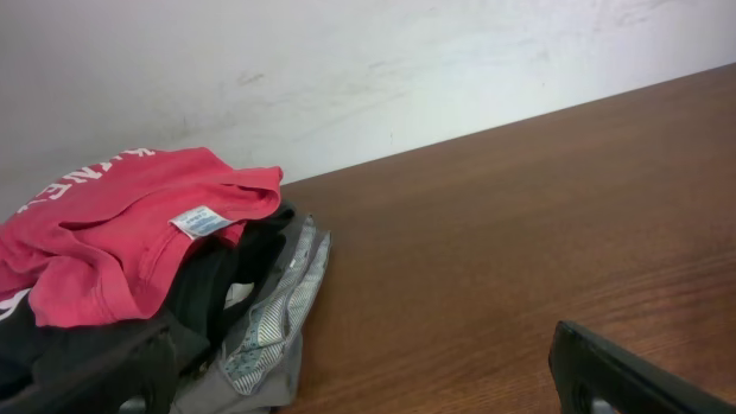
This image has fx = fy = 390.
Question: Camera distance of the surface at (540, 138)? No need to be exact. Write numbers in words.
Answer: Fifty-eight centimetres

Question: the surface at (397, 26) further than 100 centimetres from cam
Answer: No

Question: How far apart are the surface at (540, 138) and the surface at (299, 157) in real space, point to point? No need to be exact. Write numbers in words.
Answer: Thirty-seven centimetres

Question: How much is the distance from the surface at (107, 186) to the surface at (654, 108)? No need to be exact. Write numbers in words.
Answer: Seventy-two centimetres

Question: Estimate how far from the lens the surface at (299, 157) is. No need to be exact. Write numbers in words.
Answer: Sixty-one centimetres

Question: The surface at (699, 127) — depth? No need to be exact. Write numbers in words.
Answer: Fifty-one centimetres

